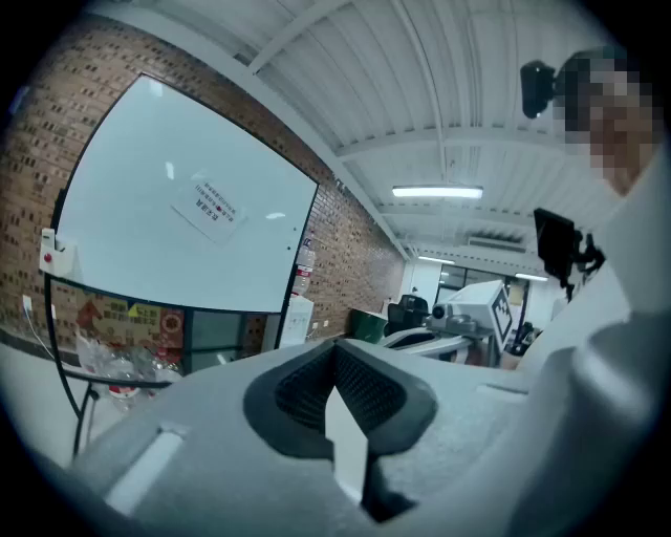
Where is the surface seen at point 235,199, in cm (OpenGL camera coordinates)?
(-47.2, 31.4, -63.3)

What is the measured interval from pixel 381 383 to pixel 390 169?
320.9 centimetres

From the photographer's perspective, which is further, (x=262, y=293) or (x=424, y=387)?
(x=262, y=293)

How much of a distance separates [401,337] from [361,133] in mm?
2687

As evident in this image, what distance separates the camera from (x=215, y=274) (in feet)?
2.030

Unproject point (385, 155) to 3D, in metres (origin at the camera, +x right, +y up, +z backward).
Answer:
(0.796, 1.823, -2.218)

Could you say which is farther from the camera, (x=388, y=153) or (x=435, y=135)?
(x=388, y=153)

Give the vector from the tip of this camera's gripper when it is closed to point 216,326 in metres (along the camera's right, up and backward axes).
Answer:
(-0.818, -0.350, -0.771)

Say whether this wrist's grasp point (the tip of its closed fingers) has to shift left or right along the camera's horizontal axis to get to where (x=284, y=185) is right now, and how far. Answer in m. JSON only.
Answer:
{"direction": "left", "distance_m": 0.304}

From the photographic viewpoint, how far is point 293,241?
930 mm

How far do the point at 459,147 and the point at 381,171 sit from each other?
4.617ft

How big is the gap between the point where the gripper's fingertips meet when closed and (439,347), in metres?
0.102

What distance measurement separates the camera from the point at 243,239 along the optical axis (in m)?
0.701

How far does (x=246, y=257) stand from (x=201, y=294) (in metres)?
0.275

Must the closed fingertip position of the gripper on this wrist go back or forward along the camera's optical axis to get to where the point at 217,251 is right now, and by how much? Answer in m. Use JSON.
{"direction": "forward", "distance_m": 0.502}

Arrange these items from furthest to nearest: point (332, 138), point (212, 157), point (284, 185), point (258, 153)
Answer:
point (332, 138)
point (284, 185)
point (258, 153)
point (212, 157)

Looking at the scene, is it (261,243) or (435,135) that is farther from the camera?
(435,135)

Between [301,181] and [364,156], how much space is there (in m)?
2.074

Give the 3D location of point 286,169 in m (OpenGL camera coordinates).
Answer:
(-0.288, 0.565, -0.808)

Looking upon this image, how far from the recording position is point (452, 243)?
427.9cm

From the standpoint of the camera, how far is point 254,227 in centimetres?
73.3

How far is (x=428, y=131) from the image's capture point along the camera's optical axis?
5.062ft

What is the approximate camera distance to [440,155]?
183.0cm

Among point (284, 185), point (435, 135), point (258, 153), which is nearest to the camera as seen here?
point (258, 153)

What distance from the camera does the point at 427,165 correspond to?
7.085ft

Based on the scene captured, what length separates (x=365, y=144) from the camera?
2050 mm

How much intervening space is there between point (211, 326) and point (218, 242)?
2.089 ft
